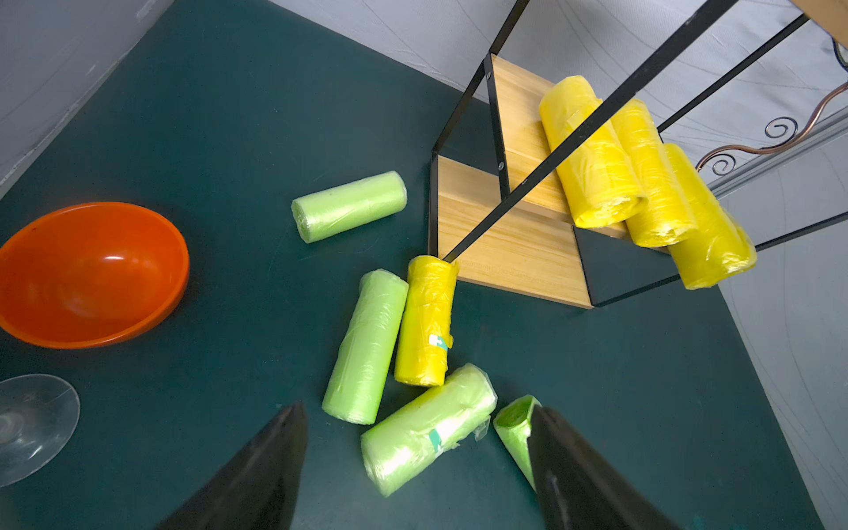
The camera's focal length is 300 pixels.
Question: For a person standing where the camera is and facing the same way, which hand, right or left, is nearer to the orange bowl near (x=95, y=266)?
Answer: left

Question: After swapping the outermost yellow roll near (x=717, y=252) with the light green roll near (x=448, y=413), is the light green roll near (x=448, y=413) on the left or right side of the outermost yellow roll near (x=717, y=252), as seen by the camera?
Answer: right

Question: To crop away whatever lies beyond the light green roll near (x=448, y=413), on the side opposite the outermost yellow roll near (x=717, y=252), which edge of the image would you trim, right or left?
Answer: left

